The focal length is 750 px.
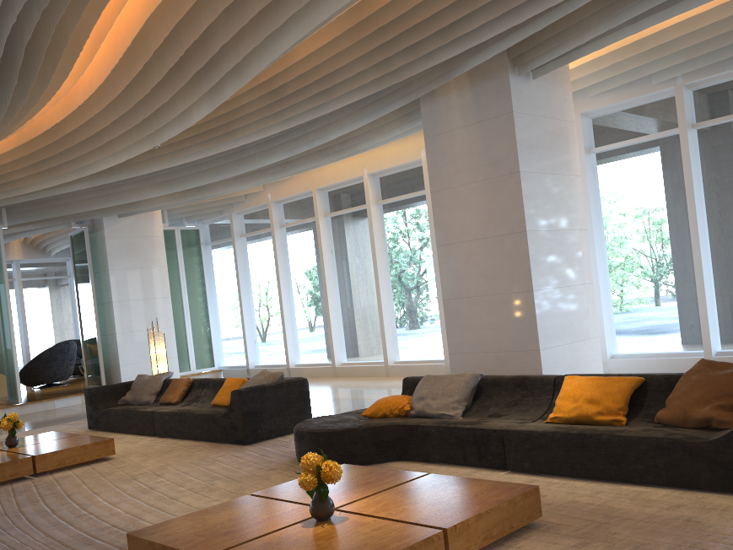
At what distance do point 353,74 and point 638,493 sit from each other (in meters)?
5.10

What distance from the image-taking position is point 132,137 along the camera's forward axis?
9340 millimetres

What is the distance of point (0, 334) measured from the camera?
13937 millimetres

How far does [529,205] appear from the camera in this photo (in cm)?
784

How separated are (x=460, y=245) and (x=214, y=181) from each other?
6073mm

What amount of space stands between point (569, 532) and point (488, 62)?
5.50 metres

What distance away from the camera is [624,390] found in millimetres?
5102

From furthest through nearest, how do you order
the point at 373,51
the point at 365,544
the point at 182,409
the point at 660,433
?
the point at 182,409
the point at 373,51
the point at 660,433
the point at 365,544

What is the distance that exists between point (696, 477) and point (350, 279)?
974 centimetres

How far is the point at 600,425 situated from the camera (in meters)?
5.07

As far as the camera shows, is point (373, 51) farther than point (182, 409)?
No

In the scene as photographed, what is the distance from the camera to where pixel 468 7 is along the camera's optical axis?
6.38 meters

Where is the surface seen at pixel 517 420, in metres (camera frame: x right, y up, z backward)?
(1.15, -1.10, -5.61)

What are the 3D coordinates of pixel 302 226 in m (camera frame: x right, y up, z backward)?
(-1.24, 0.93, -14.57)

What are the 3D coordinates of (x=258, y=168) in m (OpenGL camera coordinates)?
(-1.76, 1.74, -12.39)

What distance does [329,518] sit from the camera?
3.86m

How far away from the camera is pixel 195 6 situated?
6.53 m

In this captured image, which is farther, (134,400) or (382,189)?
(382,189)

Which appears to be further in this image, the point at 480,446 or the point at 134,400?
the point at 134,400

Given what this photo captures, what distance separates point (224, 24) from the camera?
6.49 m

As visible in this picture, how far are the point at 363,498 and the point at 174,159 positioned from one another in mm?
7425

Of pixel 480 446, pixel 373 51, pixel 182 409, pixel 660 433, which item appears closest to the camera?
pixel 660 433

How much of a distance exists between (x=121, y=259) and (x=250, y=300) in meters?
2.72
